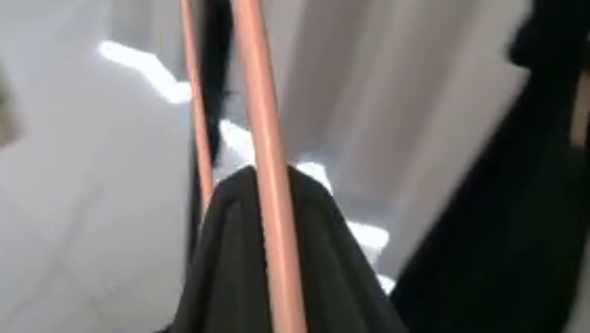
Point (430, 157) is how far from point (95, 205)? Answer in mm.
709
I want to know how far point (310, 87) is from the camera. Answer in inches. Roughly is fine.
56
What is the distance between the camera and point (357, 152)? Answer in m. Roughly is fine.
1.38
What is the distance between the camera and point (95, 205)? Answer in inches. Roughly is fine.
57
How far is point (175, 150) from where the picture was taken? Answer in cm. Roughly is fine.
157
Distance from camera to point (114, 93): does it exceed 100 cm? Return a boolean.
true
